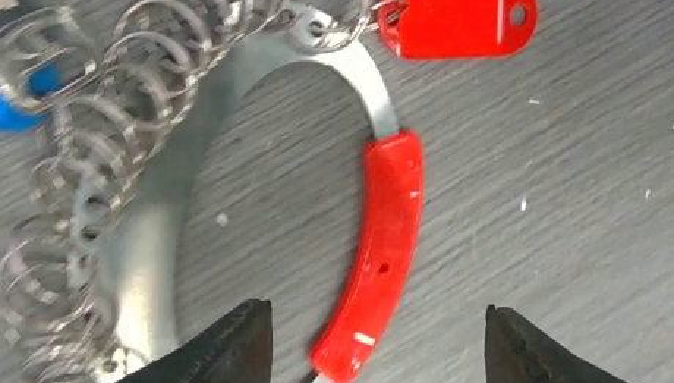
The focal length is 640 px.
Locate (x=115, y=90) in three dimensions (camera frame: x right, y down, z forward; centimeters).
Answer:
(-5.5, -2.5, 16.4)

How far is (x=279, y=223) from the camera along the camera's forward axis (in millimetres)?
184

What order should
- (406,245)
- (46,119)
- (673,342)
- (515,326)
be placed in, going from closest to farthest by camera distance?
(515,326) → (46,119) → (406,245) → (673,342)

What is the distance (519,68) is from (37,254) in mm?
144

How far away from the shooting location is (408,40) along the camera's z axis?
17.5 cm

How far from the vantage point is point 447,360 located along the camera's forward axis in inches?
8.38

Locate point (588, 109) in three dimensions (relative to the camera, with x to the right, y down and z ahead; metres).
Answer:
(0.081, -0.026, 0.200)

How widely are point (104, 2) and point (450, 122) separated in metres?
0.10

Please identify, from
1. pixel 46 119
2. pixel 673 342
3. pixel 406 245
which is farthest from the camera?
pixel 673 342

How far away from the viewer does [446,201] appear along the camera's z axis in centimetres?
19.6

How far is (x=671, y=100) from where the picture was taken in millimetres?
207

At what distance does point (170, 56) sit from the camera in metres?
0.17

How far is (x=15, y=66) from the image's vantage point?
15.6 centimetres

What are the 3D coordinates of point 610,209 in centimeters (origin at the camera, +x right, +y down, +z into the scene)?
(9.5, 0.6, 21.3)

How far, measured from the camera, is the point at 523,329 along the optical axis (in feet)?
0.38

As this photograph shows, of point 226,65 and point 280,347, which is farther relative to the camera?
point 280,347

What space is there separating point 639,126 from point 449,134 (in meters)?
0.07

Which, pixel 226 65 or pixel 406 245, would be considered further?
pixel 406 245

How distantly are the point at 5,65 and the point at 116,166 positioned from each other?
33 millimetres

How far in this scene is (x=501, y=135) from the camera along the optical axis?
0.638ft

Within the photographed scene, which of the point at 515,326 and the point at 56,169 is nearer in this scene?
the point at 515,326

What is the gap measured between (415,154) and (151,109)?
0.07m

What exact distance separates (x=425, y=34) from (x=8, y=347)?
0.14 metres
